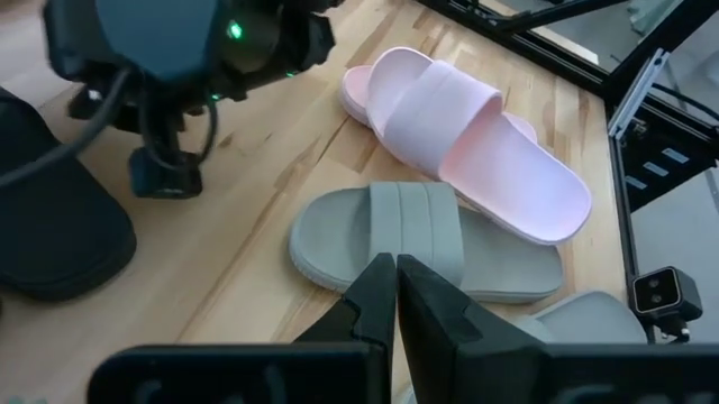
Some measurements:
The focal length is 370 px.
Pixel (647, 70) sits 23.4 in from the camera.
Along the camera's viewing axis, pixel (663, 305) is 14.1 in out.
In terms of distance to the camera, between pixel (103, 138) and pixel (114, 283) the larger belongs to pixel (103, 138).
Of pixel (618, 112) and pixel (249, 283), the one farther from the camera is pixel (618, 112).
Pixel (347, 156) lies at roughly 15.7 in from the camera.
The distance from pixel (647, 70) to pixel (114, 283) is 30.8 in.
